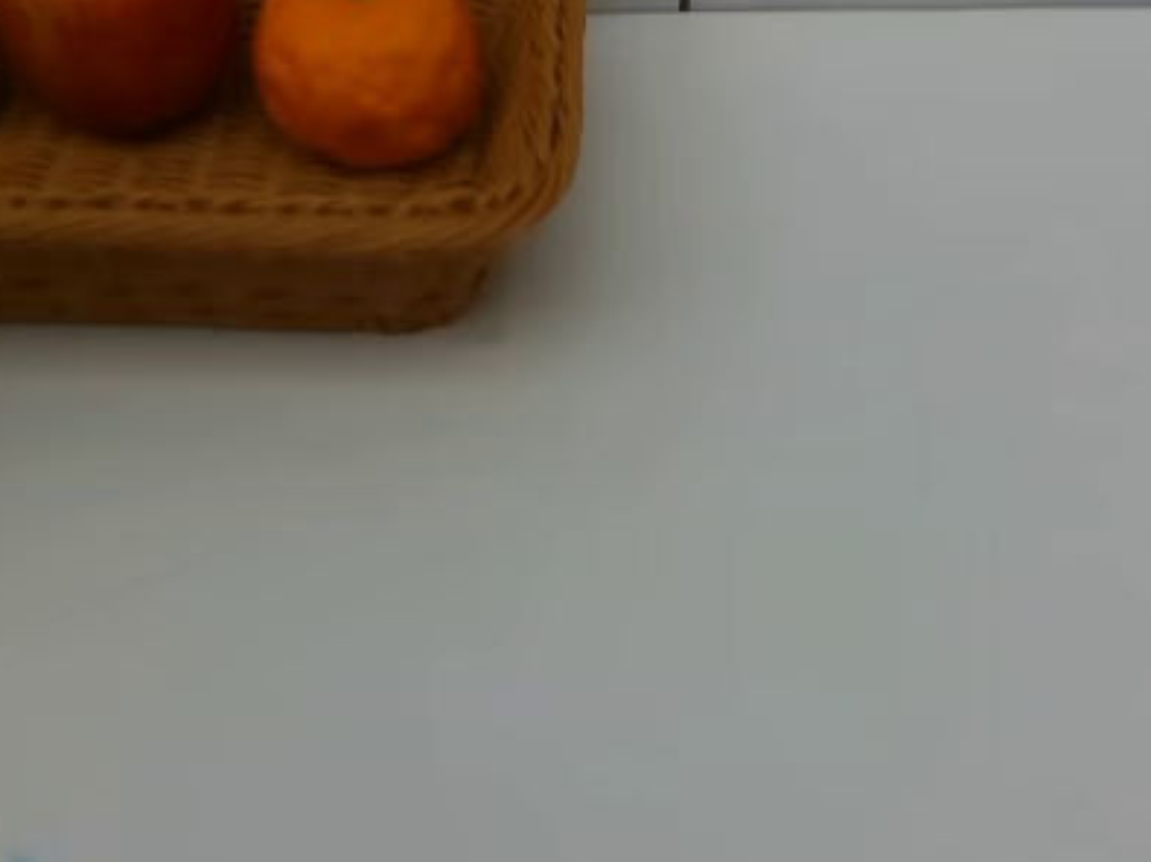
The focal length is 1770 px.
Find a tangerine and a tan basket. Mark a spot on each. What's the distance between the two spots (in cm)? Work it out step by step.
Tangerine: pixel (365, 45), depth ≈ 56.7 cm
Tan basket: pixel (42, 222), depth ≈ 50.0 cm
Difference across the image ≈ 10.9 cm
Depth difference = 56.7 - 50.0 = 6.7 cm
Straight-line distance = √(difference across the image² + depth difference²) = √(10.9² + 6.7²) = 12.8 cm
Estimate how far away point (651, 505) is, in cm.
51.7
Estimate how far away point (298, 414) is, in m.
0.540
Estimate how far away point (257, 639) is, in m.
0.482
